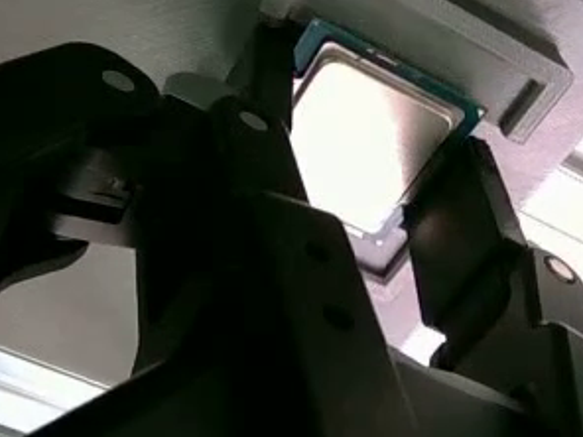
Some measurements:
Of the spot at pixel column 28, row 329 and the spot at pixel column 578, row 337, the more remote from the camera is the spot at pixel column 28, row 329.
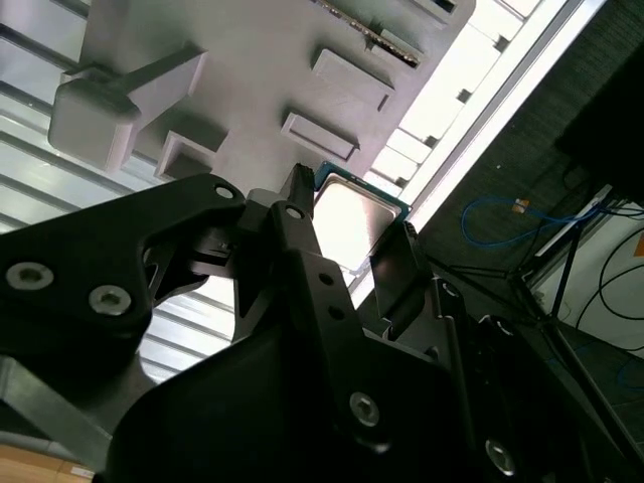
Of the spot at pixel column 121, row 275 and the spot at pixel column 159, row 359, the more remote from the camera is the spot at pixel column 159, row 359.
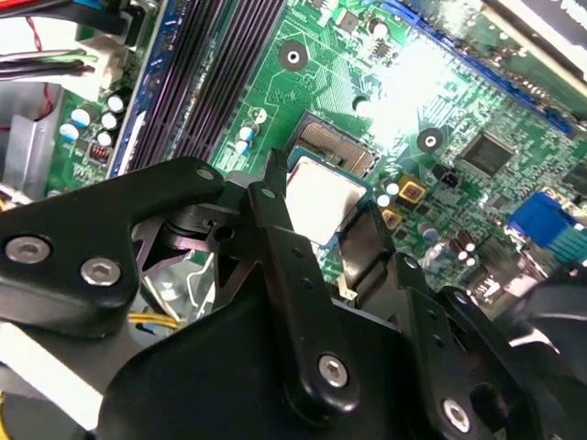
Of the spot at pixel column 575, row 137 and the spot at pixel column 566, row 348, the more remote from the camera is the spot at pixel column 575, row 137.
